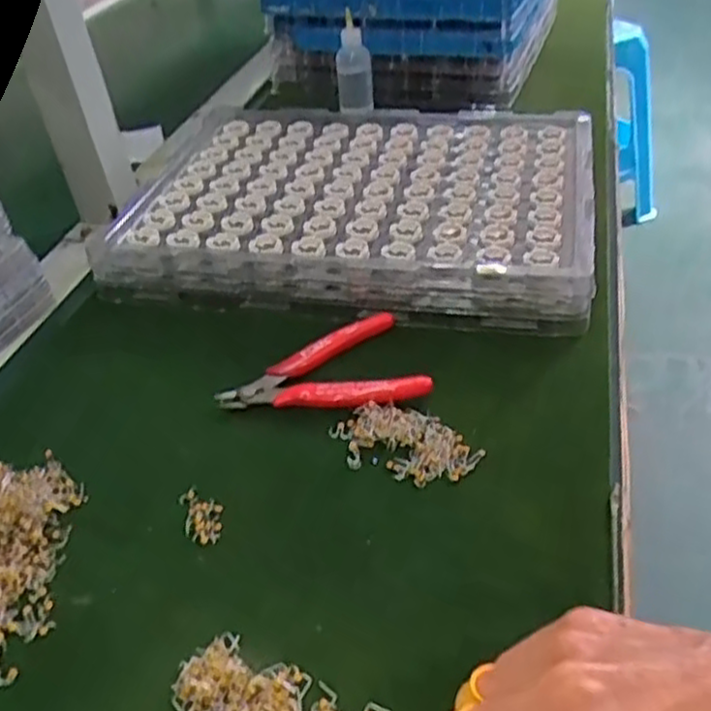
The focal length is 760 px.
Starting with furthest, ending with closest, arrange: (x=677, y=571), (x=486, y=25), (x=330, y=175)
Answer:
(x=677, y=571) > (x=486, y=25) > (x=330, y=175)

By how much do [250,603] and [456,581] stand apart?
0.317 feet

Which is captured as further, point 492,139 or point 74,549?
point 492,139

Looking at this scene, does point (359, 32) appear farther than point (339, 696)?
Yes

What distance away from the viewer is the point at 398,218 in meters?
0.538

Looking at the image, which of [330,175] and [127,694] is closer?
[127,694]

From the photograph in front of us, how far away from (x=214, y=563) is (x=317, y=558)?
0.050 metres

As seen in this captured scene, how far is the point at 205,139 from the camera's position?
0.680 meters

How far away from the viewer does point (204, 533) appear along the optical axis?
1.259 ft

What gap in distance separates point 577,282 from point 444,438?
5.23 inches

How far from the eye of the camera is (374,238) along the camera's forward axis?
52.4 centimetres

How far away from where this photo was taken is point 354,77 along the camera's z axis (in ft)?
2.533

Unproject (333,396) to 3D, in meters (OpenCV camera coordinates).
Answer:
(-0.013, 0.024, 0.440)

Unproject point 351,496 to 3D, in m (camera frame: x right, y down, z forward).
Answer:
(-0.002, 0.074, 0.399)

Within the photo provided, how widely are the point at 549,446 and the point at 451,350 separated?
98 mm

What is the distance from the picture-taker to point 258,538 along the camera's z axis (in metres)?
0.382

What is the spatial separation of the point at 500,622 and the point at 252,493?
0.475 ft

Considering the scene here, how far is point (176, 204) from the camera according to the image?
1.934 ft

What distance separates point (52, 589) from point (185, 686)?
92mm

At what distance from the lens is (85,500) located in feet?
1.335

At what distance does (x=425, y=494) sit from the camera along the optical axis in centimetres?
39.3

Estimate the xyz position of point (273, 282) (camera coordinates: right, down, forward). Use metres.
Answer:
(-0.056, -0.050, 0.515)

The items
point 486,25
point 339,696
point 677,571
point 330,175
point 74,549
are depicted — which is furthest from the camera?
point 677,571
